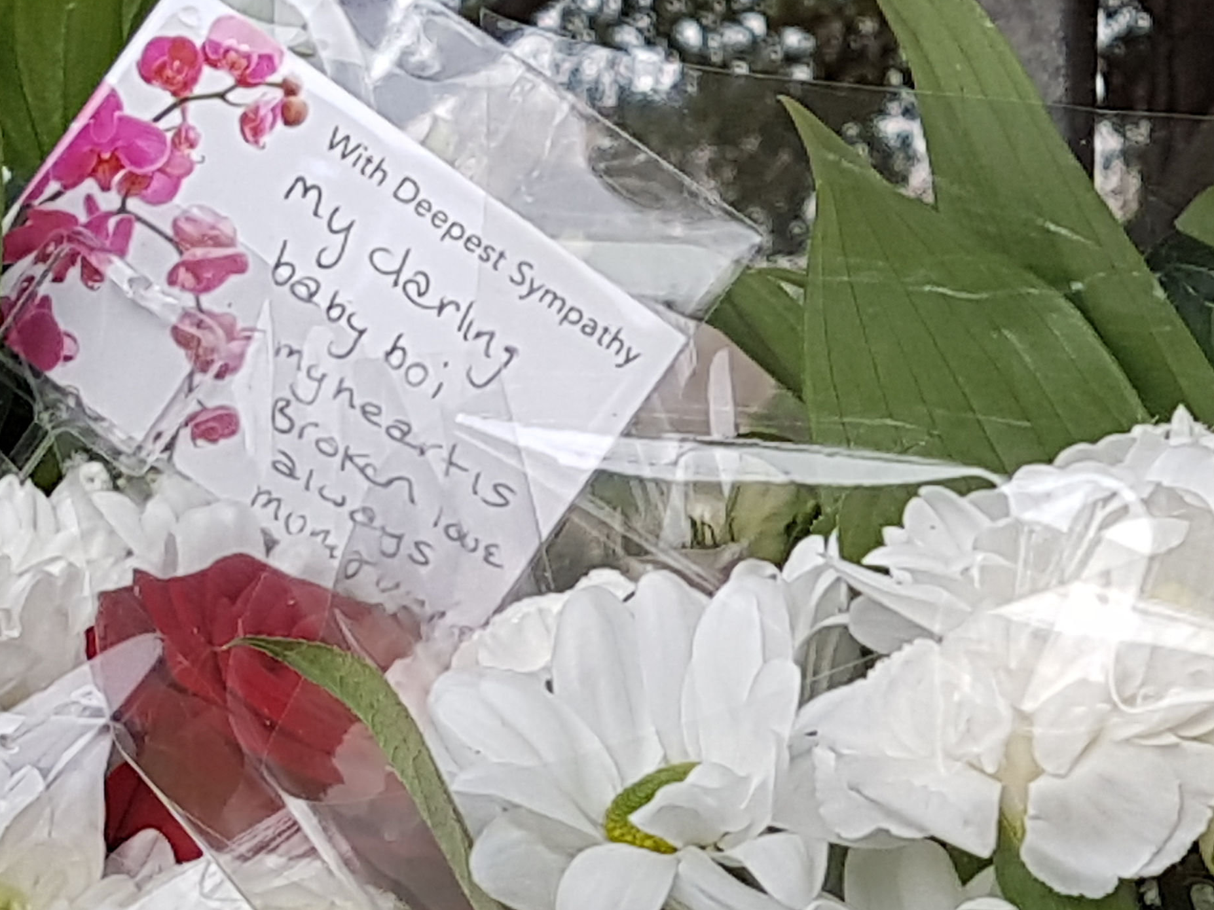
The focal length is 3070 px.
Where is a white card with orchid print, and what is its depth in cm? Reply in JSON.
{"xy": [320, 317], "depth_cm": 46.6}
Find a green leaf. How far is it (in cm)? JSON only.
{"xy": [1012, 158], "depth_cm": 47.6}
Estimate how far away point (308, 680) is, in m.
0.387
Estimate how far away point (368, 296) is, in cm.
46.8
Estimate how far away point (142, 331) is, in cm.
48.5
